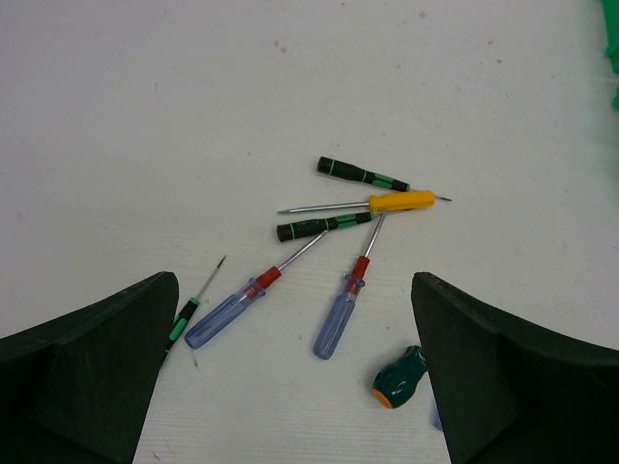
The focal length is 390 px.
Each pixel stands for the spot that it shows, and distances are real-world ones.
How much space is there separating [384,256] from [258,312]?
0.14 meters

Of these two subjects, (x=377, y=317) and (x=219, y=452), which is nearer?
(x=219, y=452)

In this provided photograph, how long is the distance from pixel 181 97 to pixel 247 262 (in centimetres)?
18.7

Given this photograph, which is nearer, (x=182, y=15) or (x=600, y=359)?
(x=600, y=359)

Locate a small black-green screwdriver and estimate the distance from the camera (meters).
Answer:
(186, 314), 0.346 meters

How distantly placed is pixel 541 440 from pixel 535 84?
1.658ft

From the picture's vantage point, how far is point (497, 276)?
40.0 cm

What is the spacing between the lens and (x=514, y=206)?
16.63 inches

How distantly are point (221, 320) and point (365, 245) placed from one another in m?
0.16

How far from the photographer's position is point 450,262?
39.8cm

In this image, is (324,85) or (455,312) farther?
(324,85)

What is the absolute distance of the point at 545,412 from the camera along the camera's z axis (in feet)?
0.22

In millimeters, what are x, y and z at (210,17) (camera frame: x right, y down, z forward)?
(-110, -238, 432)

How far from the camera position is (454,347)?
0.11 m

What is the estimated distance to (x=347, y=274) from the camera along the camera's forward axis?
380 millimetres

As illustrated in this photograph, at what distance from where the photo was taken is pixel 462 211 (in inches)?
16.26

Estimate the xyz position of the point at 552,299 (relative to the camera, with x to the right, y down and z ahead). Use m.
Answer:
(0.253, 0.070, 0.402)

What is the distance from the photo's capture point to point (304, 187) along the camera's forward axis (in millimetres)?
397
